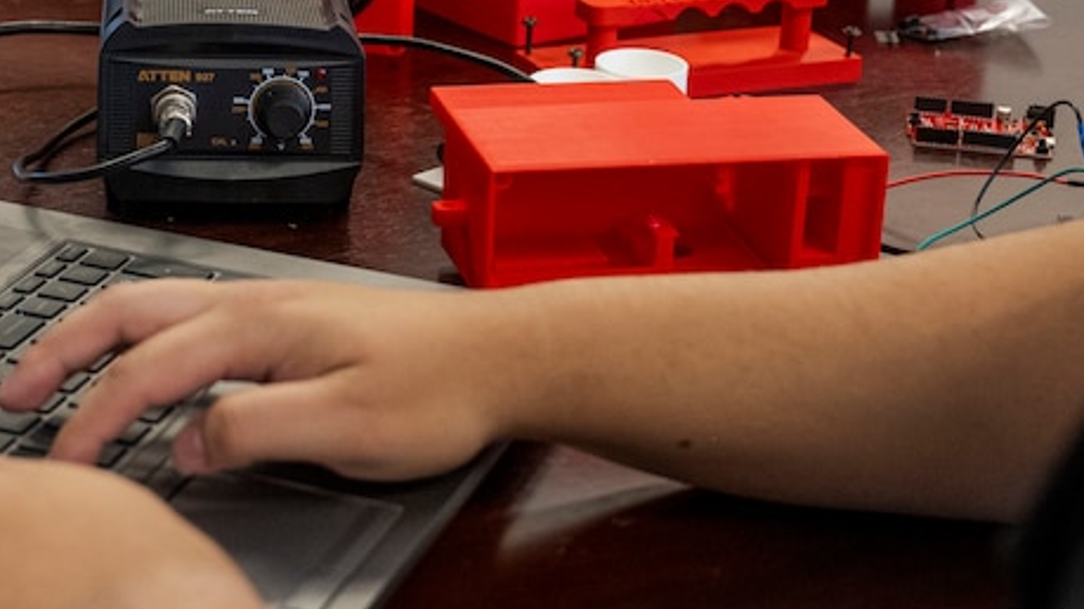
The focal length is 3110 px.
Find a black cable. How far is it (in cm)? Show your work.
Location: (447, 50)
Endpoints: (360, 34), (532, 76)
Apparent size = √((532 − 360)² + (76 − 34)²) = 177 px
Real size ≈ 7.7 cm
Depth = focal length × real size / apparent size = 3110 × 7.7 / 177 = 135.3 cm
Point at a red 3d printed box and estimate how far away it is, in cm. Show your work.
Location: (650, 180)
Endpoints: (447, 175), (882, 185)
Apparent size = √((882 − 447)² + (185 − 175)²) = 435 px
Real size ≈ 16.1 cm
Depth = focal length × real size / apparent size = 3110 × 16.1 / 435 = 115.1 cm
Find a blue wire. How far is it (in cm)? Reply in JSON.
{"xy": [1007, 206], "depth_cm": 121.2}
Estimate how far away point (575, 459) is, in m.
1.04
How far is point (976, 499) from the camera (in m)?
1.00
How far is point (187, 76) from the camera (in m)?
1.22
